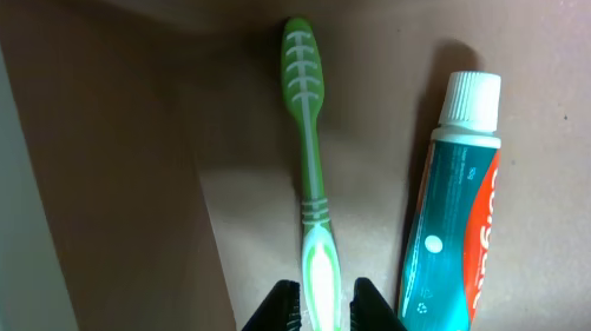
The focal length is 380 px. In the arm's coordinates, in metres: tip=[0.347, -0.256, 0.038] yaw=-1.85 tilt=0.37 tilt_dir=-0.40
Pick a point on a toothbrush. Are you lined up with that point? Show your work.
Toothbrush: at (301, 57)
Where the gripper would land: (309, 262)
Offset right in the picture ~ -0.003 m
Offset up in the picture ~ 0.062 m
Picture right, in the arm's axes = (cos(yaw), sin(yaw)) = (cos(-1.85), sin(-1.85)) = (-0.276, -0.961)
Picture up, in the arm's axes = (-sin(yaw), cos(yaw)) = (0.961, -0.276)
Move = offset right * picture right + offset up * picture up = -0.003 * (-0.276, -0.961) + 0.062 * (0.961, -0.276) = (0.060, -0.014) m
Target = tip + move = (0.347, -0.256) + (0.060, -0.014) = (0.407, -0.270) m
Length of the move = sqrt(0.060**2 + (-0.014)**2) = 0.062 m
Lined up (within 0.02 m)? 0.062 >= 0.02, so no
